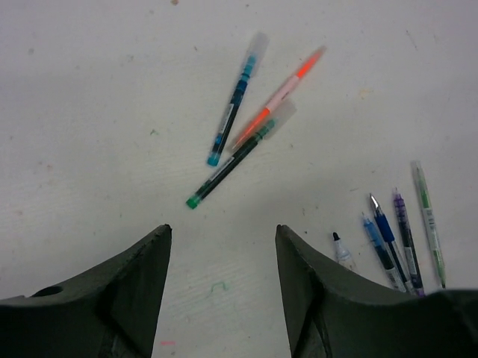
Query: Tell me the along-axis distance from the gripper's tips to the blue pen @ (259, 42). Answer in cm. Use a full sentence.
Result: Ignoring sideways offset, the blue pen @ (259, 42) is ahead of the fingertips along the approach axis by 21.3 cm.
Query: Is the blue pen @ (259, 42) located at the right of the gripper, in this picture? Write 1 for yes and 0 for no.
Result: 1
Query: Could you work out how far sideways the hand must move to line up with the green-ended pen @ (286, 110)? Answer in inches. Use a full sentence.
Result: The sideways correction needed to align the end effector with the green-ended pen @ (286, 110) is 2.0 in to the right.
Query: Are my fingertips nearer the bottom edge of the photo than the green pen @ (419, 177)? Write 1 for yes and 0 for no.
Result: 1.
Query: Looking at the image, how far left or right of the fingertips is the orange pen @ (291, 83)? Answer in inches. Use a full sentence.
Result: The lateral offset of the orange pen @ (291, 83) from the gripper fingertips is 2.2 in to the right.
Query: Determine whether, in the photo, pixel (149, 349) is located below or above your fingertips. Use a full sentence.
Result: Pixel (149, 349) appears below the fingertips in the photo.
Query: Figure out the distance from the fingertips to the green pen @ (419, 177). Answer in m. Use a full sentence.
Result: The distance separating the green pen @ (419, 177) from the fingertips is 0.275 m.
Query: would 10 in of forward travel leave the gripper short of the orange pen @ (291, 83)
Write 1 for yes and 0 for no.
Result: 0
